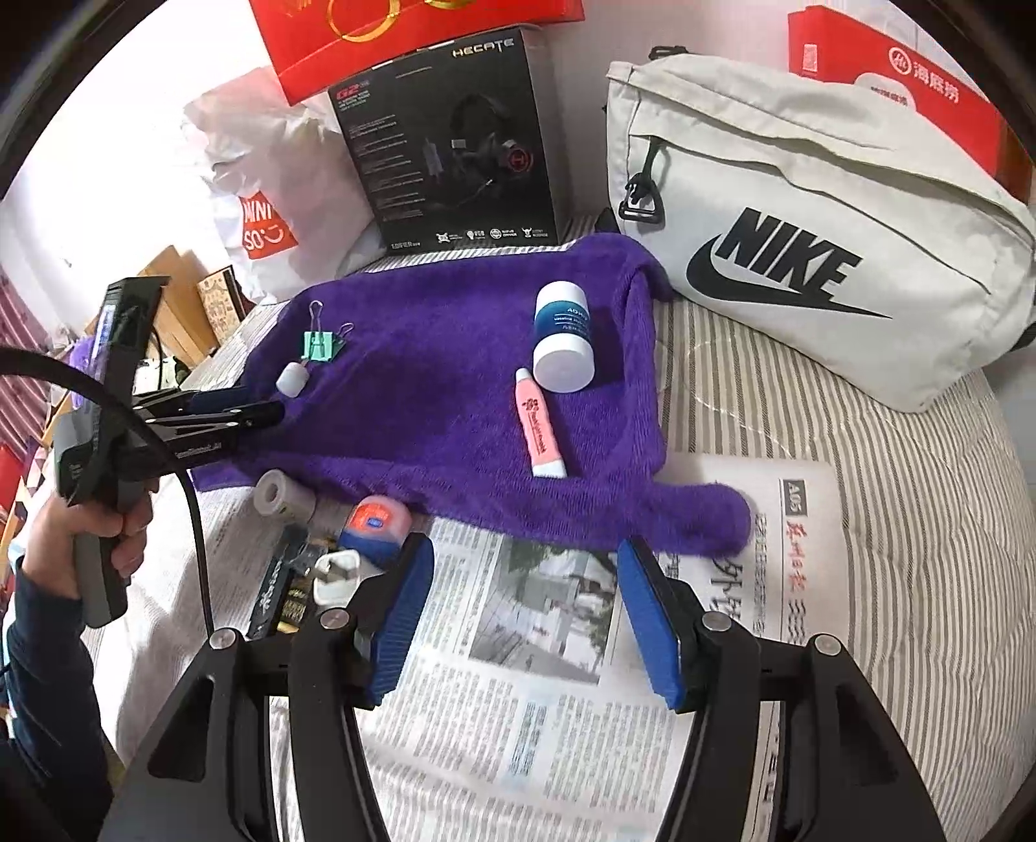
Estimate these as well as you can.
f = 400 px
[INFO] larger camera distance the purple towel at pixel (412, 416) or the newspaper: the purple towel
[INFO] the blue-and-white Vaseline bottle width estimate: 3.2 centimetres
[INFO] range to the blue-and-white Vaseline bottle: 21.9 centimetres
